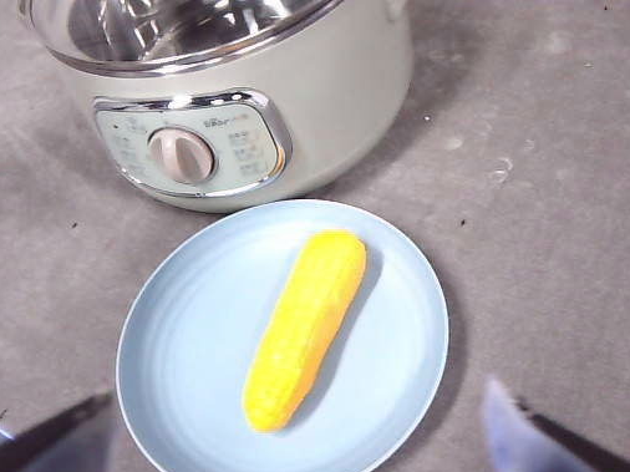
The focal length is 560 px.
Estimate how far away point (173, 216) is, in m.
0.432
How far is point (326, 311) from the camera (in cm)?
32.3
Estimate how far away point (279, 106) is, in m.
0.326
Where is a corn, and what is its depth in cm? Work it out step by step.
Location: (305, 326)
Edges: (255, 431), (346, 230)
Size in the image = √((346 − 255)² + (431 − 230)²) = 221 px
True size ≈ 13.2 cm
Distance = focal length × true size / size in the image = 560 × 13.2 / 221 = 33.4 cm
